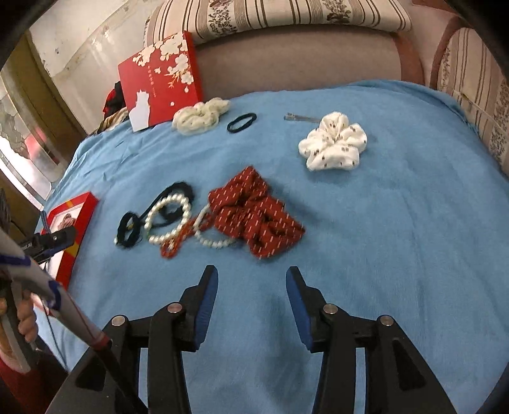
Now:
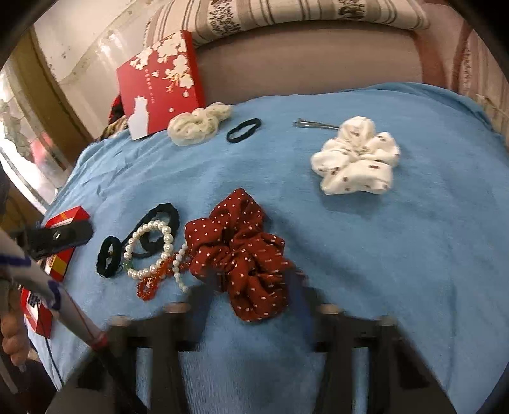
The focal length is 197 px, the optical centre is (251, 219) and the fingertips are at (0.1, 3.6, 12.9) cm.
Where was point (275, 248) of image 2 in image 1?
[280, 207]
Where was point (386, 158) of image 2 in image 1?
[355, 143]
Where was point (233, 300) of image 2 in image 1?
[248, 242]
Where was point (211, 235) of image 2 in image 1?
[230, 198]
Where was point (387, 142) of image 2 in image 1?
[357, 131]
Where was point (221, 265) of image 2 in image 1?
[239, 220]
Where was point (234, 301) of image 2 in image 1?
[250, 242]
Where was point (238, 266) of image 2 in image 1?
[253, 219]
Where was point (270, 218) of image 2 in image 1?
[271, 187]
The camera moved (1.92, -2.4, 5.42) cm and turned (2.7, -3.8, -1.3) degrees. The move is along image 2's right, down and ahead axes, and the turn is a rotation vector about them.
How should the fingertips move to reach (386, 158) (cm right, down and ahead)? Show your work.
Match in image 1: (355, 143)
Lens distortion: too large to triangulate
Estimated depth ≈ 13.9 cm
Right of the camera ≈ 12.0 cm
Down from the camera ≈ -5.5 cm
From the fingertips = (right, down, depth) − fingertips = (12.0, -5.5, 13.9) − (0.1, 3.6, 12.9) = (11.9, -9.1, 1.0) cm
If I closed now, would that point be between the fingertips? no
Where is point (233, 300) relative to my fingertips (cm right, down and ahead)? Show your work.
Match in image 1: (248, 242)
Lens distortion: too large to triangulate
Estimated depth ≈ 12.2 cm
Right of the camera ≈ -1.2 cm
Down from the camera ≈ 5.3 cm
From the fingertips = (right, down, depth) − fingertips = (-1.2, 5.3, 12.2) − (0.1, 3.6, 12.9) = (-1.3, 1.7, -0.7) cm
If I closed now, would that point be between the fingertips? maybe
